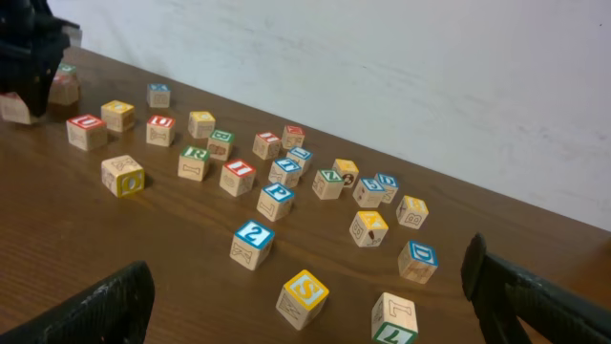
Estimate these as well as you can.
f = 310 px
In a swap of the cube at 121,170 and the butterfly block at 239,173, is the cube at 121,170's trip across the image toward the left or right?
right
For a person standing opposite the camera and facing it, which side of the butterfly block at 239,173 is the cube at 121,170 on from their point of view, left or right?
right
